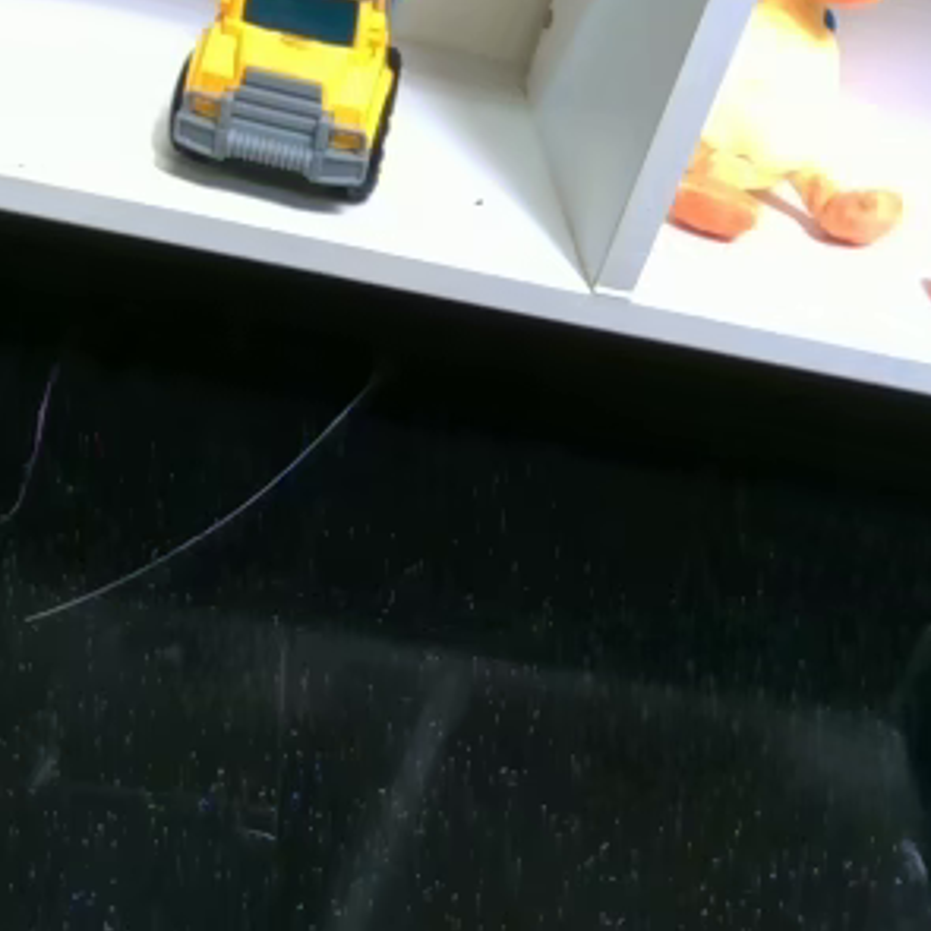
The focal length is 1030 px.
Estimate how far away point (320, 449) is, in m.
0.360
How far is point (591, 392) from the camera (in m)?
0.428
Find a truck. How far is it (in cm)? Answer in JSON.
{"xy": [291, 71], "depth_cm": 27.9}
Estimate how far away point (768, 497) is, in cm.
39.6
